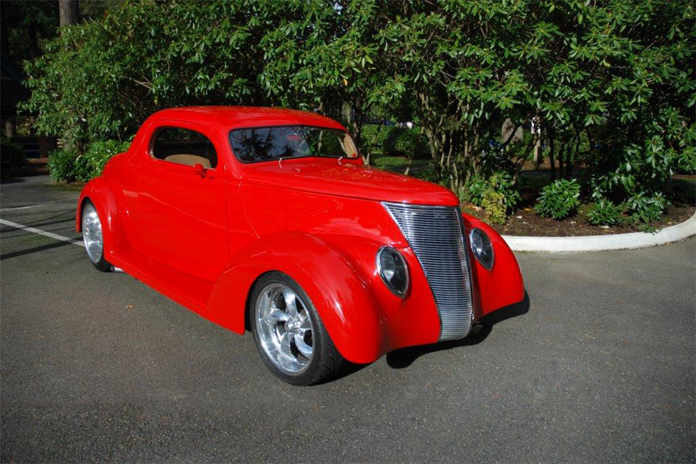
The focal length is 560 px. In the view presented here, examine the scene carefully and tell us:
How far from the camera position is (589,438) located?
300 cm

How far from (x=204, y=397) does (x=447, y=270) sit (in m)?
1.75

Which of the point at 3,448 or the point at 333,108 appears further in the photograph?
the point at 333,108

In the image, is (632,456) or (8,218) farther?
(8,218)

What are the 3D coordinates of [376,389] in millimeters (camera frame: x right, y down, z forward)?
(178, 995, 3555)

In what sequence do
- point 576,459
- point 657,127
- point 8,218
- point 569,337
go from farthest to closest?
1. point 8,218
2. point 657,127
3. point 569,337
4. point 576,459

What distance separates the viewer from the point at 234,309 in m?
3.89

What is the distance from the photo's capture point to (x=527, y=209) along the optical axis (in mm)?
8742

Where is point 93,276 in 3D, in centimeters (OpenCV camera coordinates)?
(-271, 48, 600)

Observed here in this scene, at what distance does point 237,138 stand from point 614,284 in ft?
13.1

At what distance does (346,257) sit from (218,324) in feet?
4.09

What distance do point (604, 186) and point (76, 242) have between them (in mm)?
7395

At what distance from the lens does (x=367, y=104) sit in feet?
26.9

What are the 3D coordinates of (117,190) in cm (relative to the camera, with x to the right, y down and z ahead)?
(-230, -41, 562)

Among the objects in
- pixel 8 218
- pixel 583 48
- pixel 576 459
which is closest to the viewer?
pixel 576 459

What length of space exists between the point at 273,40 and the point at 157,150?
3.23 meters

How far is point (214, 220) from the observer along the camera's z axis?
452cm

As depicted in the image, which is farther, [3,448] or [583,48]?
[583,48]

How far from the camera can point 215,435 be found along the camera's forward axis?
3.04 meters

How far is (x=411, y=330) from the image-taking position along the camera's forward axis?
3.55 meters

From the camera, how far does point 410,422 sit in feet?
10.4

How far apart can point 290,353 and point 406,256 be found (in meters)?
1.00

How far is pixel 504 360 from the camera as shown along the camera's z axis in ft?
13.0
